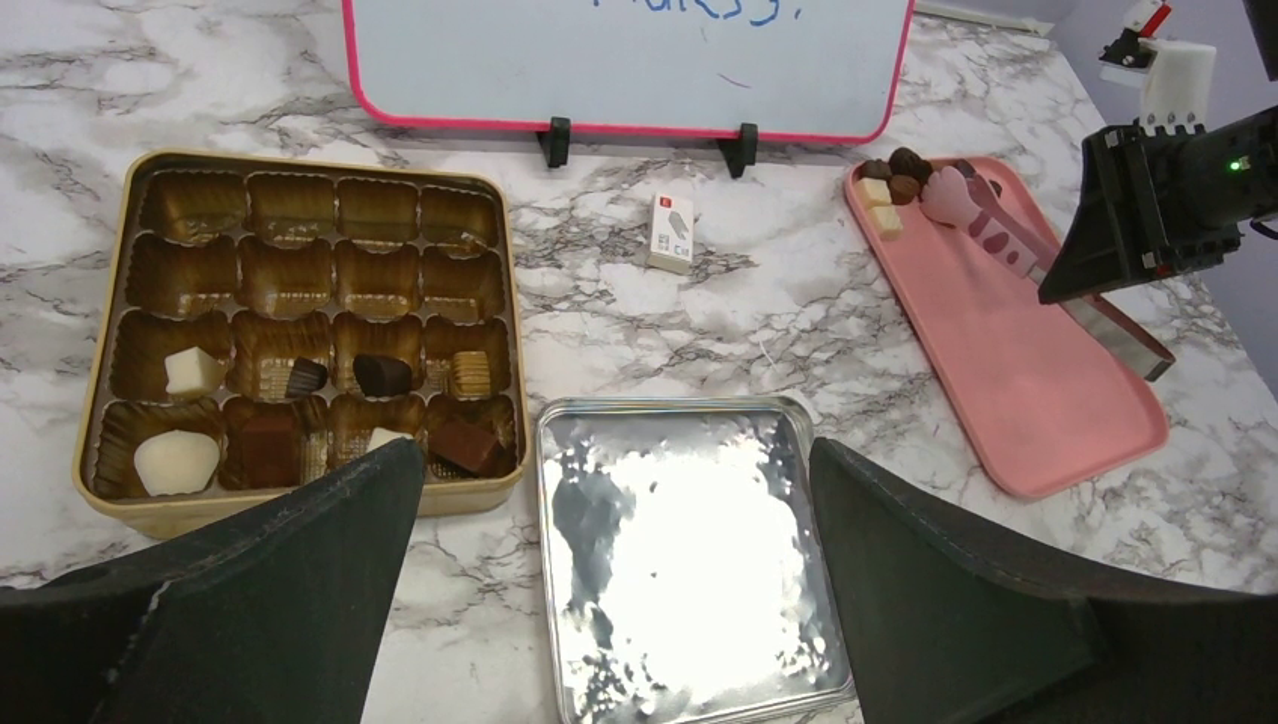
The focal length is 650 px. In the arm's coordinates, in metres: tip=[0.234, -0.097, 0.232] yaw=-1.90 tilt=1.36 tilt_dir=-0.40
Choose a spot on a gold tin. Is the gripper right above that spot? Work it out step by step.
Gold tin: at (290, 260)
Going straight down, the gripper lands at: (495, 596)
Error right in the image: about -0.126 m
Error up in the image: about 0.155 m
Image right, in the arm's axes = (cos(yaw), sin(yaw)) = (cos(-1.90), sin(-1.90)) = (-0.323, -0.946)
Image up, in the arm's axes = (-sin(yaw), cos(yaw)) = (0.946, -0.323)
Move = error right * image right + error up * image up = -0.126 * (-0.323, -0.946) + 0.155 * (0.946, -0.323) = (0.187, 0.069) m
Target = tip + move = (0.234, -0.097) + (0.187, 0.069) = (0.421, -0.028) m
Length of the move = sqrt(0.187^2 + 0.069^2) = 0.199 m
Lined up (within 0.02 m)? 0.199 >= 0.02, so no
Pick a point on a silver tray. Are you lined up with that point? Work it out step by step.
Silver tray: at (689, 604)
Going straight down, the gripper lands at: (495, 596)
Error right in the image: about 0.108 m
Error up in the image: about 0.001 m
Image right, in the arm's axes = (cos(yaw), sin(yaw)) = (cos(-1.90), sin(-1.90)) = (-0.323, -0.946)
Image up, in the arm's axes = (-sin(yaw), cos(yaw)) = (0.946, -0.323)
Move = error right * image right + error up * image up = 0.108 * (-0.323, -0.946) + 0.001 * (0.946, -0.323) = (-0.034, -0.102) m
Target = tip + move = (0.234, -0.097) + (-0.034, -0.102) = (0.200, -0.199) m
Length of the move = sqrt((-0.034)^2 + (-0.102)^2) = 0.108 m
Lined up (within 0.02 m)? 0.108 >= 0.02, so no
